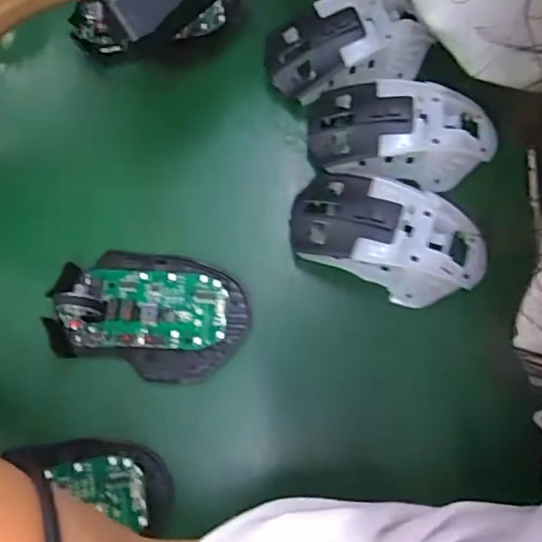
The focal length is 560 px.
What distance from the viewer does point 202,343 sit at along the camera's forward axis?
0.320 metres

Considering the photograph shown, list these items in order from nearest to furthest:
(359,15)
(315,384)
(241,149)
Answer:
(359,15)
(315,384)
(241,149)

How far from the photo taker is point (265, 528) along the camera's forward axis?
0.588 feet

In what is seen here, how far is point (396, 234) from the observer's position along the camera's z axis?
30.9 centimetres

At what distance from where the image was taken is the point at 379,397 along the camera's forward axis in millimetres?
386

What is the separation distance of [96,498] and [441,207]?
0.817 ft

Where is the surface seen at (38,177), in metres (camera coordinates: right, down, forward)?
(-0.173, -0.070, 0.417)

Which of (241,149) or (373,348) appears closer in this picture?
(373,348)

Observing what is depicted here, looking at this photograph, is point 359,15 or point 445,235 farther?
point 359,15

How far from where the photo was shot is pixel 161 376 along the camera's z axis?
323 mm

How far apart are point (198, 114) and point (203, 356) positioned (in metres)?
0.201

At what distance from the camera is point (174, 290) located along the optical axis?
13.02 inches

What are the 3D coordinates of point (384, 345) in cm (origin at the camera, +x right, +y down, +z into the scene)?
(8.3, 5.4, 40.6)

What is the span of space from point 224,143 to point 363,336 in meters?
0.186

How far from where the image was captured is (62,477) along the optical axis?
0.997 ft

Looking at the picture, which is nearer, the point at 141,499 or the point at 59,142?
the point at 141,499

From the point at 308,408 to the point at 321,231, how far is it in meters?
0.132

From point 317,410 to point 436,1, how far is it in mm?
261

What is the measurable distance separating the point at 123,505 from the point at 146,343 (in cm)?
8.7

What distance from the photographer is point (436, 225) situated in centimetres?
32.0

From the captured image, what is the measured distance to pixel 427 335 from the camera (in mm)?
405

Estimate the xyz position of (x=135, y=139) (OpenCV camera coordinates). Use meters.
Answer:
(-0.104, -0.101, 0.430)

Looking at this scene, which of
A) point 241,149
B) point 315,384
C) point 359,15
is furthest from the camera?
point 241,149
